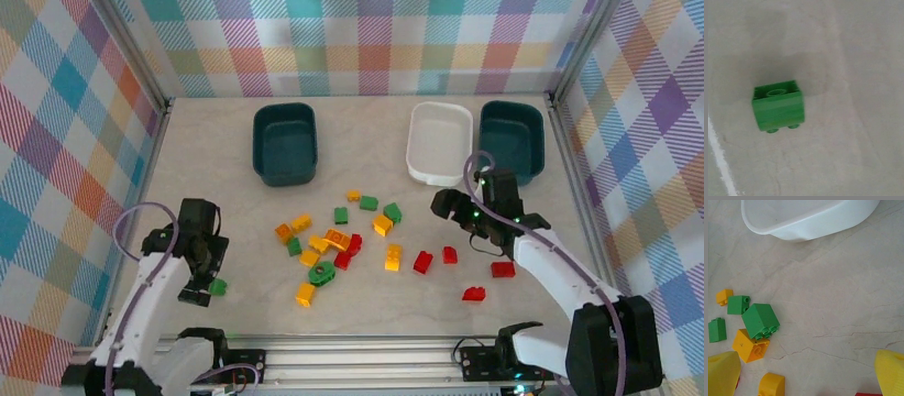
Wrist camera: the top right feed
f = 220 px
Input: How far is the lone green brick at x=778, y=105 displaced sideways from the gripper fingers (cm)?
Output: 1.8 to the left
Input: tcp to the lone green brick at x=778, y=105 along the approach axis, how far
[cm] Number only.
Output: 4.7
